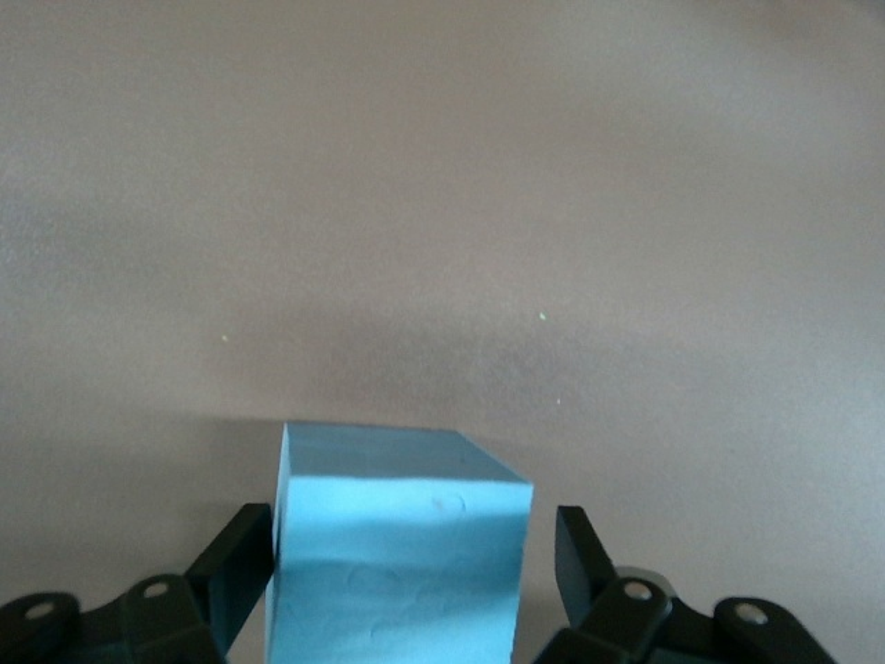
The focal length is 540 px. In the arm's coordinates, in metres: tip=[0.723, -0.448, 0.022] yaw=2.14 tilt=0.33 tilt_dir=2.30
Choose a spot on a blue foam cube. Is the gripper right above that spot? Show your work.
Blue foam cube: pixel (403, 555)
Spot straight below the gripper: (413, 540)
Gap right in the image ≈ -0.011 m
Gap up in the image ≈ 0.012 m, ignoring height (the point only appears below the landing spot because of the viewpoint)
Image right, in the arm's axes = (cos(yaw), sin(yaw)) = (cos(2.14), sin(2.14)) = (-0.539, 0.842)
Image up, in the arm's axes = (-sin(yaw), cos(yaw)) = (-0.842, -0.539)
Move = gap right × image right + gap up × image up = -0.011 × (-0.539, 0.842) + 0.012 × (-0.842, -0.539) = (-0.004, -0.016) m
Goal = tip + move = (0.723, -0.448) + (-0.004, -0.016) = (0.719, -0.464) m
Length of the move = √((-0.004)² + (-0.016)²) = 0.016 m
Lined up (within 0.02 m)? 0.016 < 0.02, so yes
